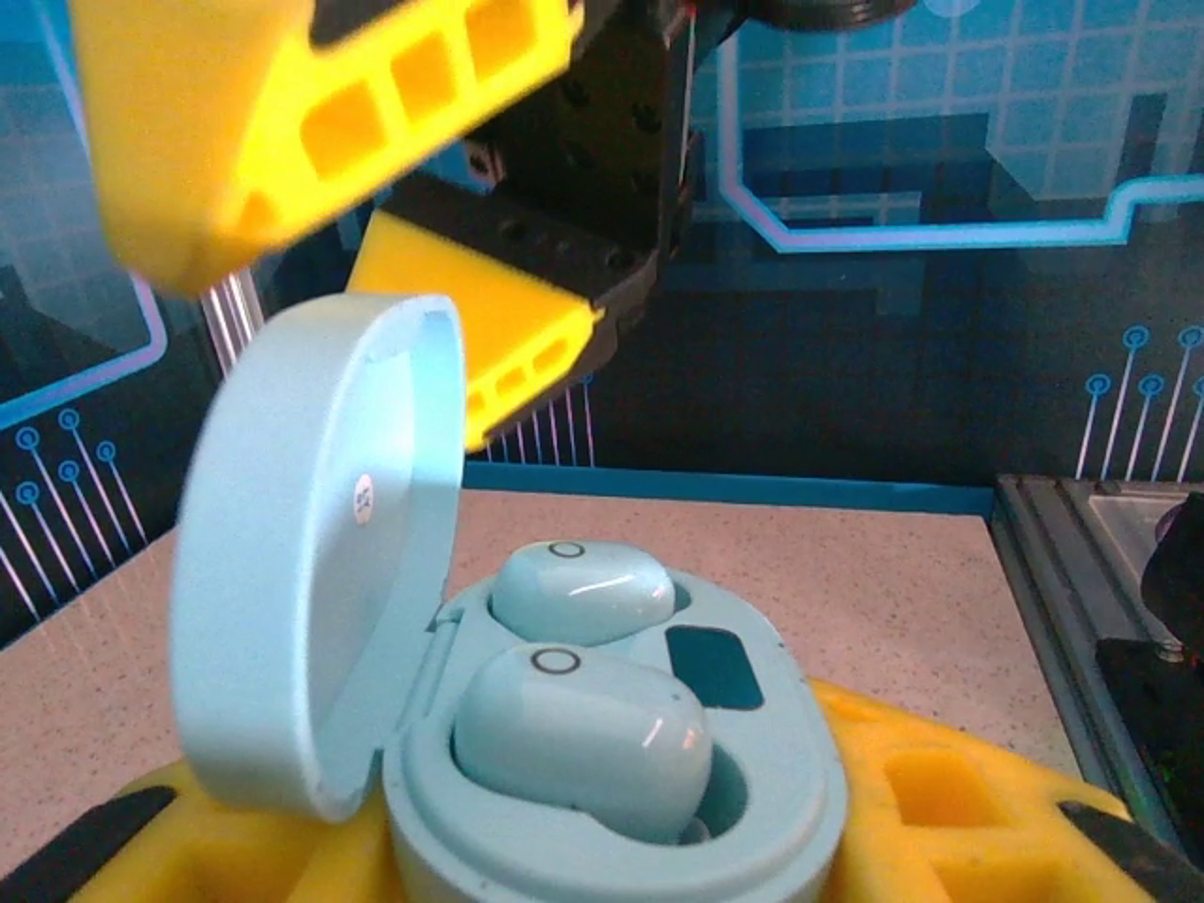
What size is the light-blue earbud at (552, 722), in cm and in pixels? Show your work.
Actual size ≈ 2.0 cm
Edge pixels: (465, 693), (708, 775)
Size in pixels = √((708 - 465)² + (775 - 693)²) = 256 px
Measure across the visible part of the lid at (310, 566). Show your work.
Actual size ≈ 3.9 cm
Edge pixels: (280, 807), (346, 294)
Size in pixels = √((346 - 280)² + (807 - 294)²) = 517 px
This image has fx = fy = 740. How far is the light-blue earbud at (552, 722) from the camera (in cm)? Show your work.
Distance = focal length · actual size / size in pixels = 740 · 2.0 / 256 = 5.8 cm
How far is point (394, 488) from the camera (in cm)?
8.4
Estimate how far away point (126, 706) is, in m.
0.466
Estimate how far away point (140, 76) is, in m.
0.079
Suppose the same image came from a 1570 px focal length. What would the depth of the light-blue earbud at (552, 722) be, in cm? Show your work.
Distance = focal length · actual size / size in pixels = 1570 · 2.0 / 256 = 12.3 cm
